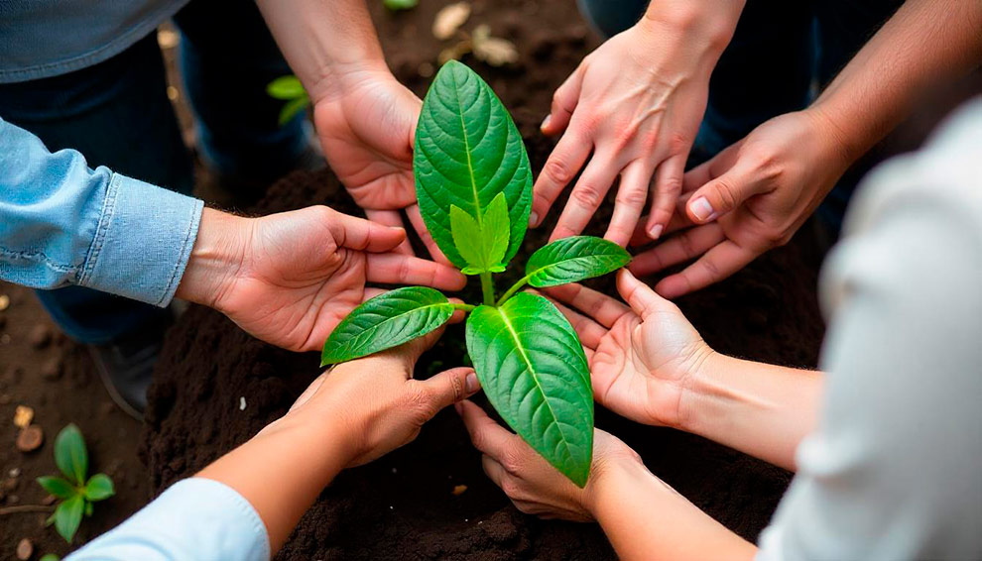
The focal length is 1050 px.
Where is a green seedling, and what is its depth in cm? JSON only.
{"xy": [482, 248], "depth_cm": 68.3}
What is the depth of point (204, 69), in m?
0.953
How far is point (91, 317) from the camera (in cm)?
89.2
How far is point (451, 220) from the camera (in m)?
0.673
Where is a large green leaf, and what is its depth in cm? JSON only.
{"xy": [468, 158], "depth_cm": 69.3}
